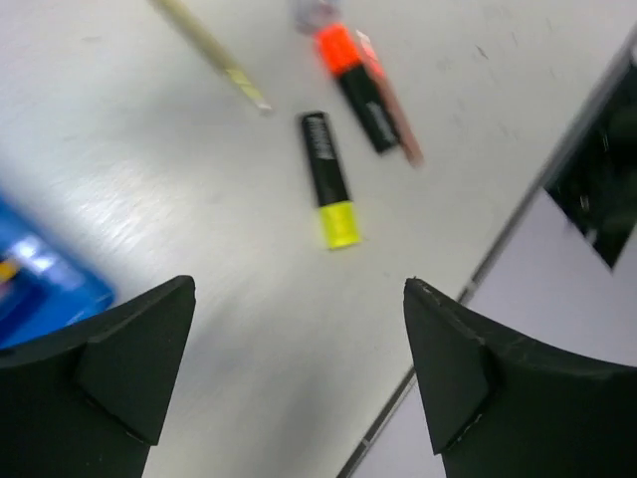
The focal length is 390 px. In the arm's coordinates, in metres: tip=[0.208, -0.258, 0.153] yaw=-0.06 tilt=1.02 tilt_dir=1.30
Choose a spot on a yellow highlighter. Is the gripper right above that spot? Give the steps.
Yellow highlighter: pixel (332, 196)
Where the gripper would land: (240, 283)
Offset right in the picture ≈ 0.065 m
Offset up in the picture ≈ 0.065 m
Picture right, in the arm's axes = (cos(yaw), sin(yaw)) = (cos(-0.06), sin(-0.06)) = (0.998, -0.060)
Picture up, in the arm's axes = (-sin(yaw), cos(yaw)) = (0.060, 0.998)
Move = offset right · picture right + offset up · picture up = 0.065 · (0.998, -0.060) + 0.065 · (0.060, 0.998) = (0.069, 0.061) m
Target = tip + move = (0.208, -0.258) + (0.069, 0.061) = (0.277, -0.197) m
Length of the move = √(0.069² + 0.061²) = 0.092 m
Lined up (within 0.02 m)? 0.092 ≥ 0.02, so no
